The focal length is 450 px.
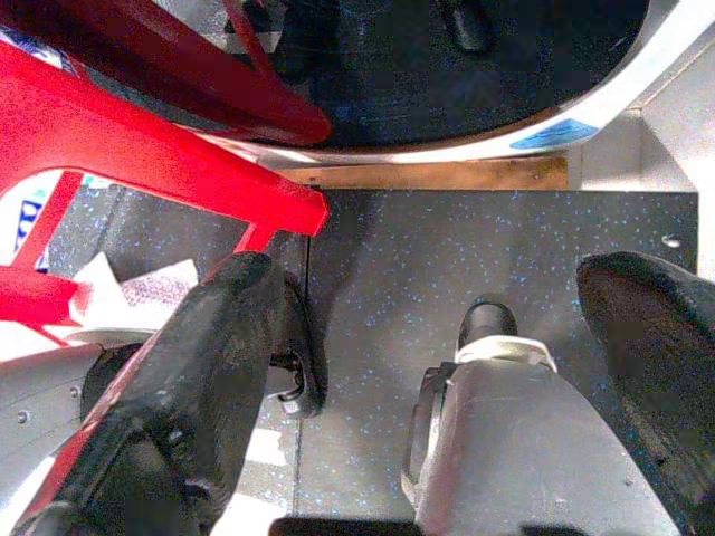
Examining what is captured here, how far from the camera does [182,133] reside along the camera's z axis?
0.428 metres

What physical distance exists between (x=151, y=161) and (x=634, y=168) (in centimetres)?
72.2

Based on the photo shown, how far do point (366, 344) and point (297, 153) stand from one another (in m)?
0.293

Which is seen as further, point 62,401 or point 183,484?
point 62,401

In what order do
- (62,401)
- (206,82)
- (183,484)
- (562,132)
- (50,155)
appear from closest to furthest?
1. (183,484)
2. (62,401)
3. (50,155)
4. (206,82)
5. (562,132)

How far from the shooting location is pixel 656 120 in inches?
27.24

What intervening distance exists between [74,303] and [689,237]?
93.4 centimetres

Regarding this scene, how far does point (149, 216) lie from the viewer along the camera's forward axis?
0.735 m

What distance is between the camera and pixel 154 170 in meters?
0.403

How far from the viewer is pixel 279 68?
2.073 ft

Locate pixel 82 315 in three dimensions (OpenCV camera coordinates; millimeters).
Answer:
(-474, 89, 766)

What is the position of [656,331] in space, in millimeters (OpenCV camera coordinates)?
(49, 11, 75)

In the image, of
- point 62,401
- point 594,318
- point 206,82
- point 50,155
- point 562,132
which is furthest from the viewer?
point 562,132

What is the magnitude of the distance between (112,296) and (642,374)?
813mm

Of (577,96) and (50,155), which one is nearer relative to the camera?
(50,155)

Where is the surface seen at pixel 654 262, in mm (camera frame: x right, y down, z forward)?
(52, 0, 80)

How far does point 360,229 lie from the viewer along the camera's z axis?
25.41 inches

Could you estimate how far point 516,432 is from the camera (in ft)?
0.460

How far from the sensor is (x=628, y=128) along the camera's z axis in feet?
2.433

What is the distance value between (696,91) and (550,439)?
66.0 cm

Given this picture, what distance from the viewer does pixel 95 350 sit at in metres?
0.297

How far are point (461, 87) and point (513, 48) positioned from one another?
73 millimetres

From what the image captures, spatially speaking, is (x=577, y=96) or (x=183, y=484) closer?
(x=183, y=484)
